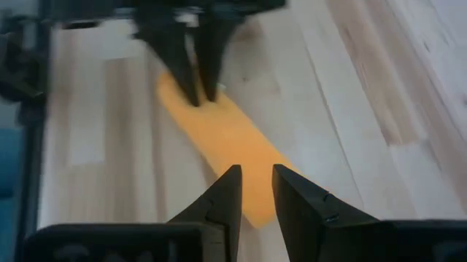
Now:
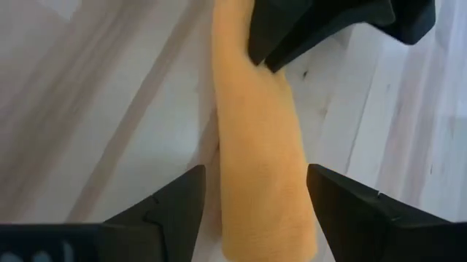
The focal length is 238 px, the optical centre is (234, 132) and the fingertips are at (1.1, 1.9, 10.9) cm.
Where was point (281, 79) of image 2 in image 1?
[223, 101]
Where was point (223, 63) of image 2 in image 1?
[182, 119]
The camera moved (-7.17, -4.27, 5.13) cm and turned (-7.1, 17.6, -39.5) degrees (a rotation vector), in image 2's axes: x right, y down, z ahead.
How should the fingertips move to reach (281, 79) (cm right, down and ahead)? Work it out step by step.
In image 1: (223, 101)
Lens distortion: small
Corrected for the turn = (223, 101) rotated by (7.1, -17.6, 39.5) degrees = (186, 45)
Disparity in x = 186 − 281 = -95 px
Pixels from centre = 186 − 234 = -48 px
Depth = (focal length × move right − pixels from centre × move ahead) / disparity = (238 × (-7.17) − (-48) × 5.13) / (-95) = (-1706.46 − (-246.24)) / (-95) = -1460.22 / (-95) = 15.4 cm
Right of the camera = (x − centre x) × depth / focal length = (281 − 234) × 15.4 / 238 = 3.0 cm
Down from the camera = (y − centre y) × depth / focal length = (79 − 132) × 15.4 / 238 = -3.4 cm
From the fingertips = (right, down, depth) − fingertips = (3.0, -3.4, 15.4) − (1.1, 1.9, 10.9) = (1.9, -5.3, 4.5) cm
Between the fingers? no
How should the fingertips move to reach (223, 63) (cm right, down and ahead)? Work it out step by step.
In image 1: (182, 119)
Lens distortion: small
Corrected for the turn = (182, 119) rotated by (7.1, -17.6, 39.5) degrees = (136, 27)
Disparity in x = 136 − 223 = -87 px
Pixels from centre = 136 − 234 = -98 px
Depth = (focal length × move right − pixels from centre × move ahead) / disparity = (238 × (-7.17) − (-98) × 5.13) / (-87) = (-1706.46 − (-502.74)) / (-87) = -1203.72 / (-87) = 13.8 cm
Right of the camera = (x − centre x) × depth / focal length = (223 − 234) × 13.8 / 238 = -0.6 cm
Down from the camera = (y − centre y) × depth / focal length = (63 − 132) × 13.8 / 238 = -4.0 cm
From the fingertips = (right, down, depth) − fingertips = (-0.6, -4.0, 13.8) − (1.1, 1.9, 10.9) = (-1.7, -5.9, 2.9) cm
Between the fingers? no
